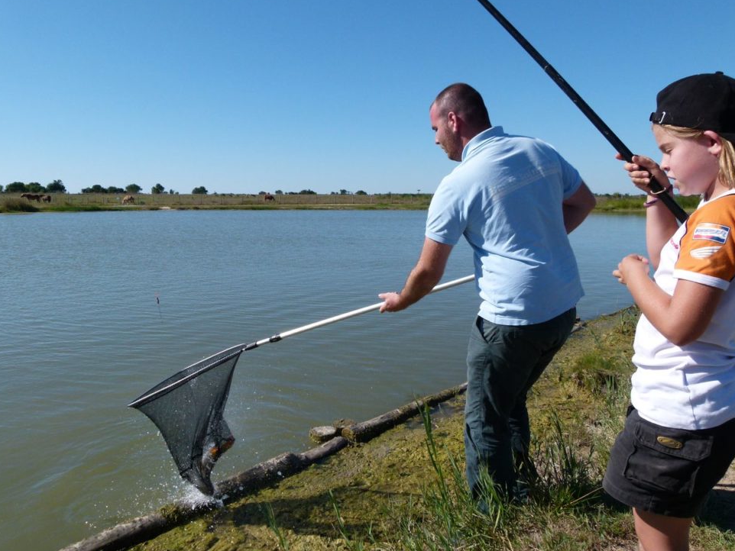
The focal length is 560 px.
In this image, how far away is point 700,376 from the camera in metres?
1.73

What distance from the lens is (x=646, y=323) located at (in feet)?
6.23

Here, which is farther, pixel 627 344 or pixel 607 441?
pixel 627 344

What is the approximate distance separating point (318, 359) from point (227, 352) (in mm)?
3916

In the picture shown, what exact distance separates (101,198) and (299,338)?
7492 cm

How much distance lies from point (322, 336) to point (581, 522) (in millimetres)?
6499

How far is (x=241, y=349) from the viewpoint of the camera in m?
4.04

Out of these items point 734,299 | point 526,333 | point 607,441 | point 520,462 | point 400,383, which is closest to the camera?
point 734,299

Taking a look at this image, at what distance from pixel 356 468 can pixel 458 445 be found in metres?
0.87

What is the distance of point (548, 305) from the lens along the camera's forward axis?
2635 millimetres

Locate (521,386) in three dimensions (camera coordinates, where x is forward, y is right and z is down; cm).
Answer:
(281, 77, 56)

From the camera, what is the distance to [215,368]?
3.98 m

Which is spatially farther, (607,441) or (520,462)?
(607,441)

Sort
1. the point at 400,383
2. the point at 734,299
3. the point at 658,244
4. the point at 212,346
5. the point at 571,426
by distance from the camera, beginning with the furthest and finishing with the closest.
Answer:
the point at 212,346
the point at 400,383
the point at 571,426
the point at 658,244
the point at 734,299

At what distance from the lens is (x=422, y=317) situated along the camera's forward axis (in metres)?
10.4

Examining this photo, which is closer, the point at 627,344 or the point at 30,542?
the point at 30,542

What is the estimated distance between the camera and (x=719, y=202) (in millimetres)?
1631

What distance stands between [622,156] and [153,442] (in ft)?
16.3

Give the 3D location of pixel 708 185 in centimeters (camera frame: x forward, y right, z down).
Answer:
(179, 110, -29)

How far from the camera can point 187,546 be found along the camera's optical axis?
3.74 metres

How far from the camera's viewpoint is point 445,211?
2.62 metres

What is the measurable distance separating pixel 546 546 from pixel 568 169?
1.86 metres

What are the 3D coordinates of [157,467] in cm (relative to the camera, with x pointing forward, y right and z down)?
(512, -191, 174)
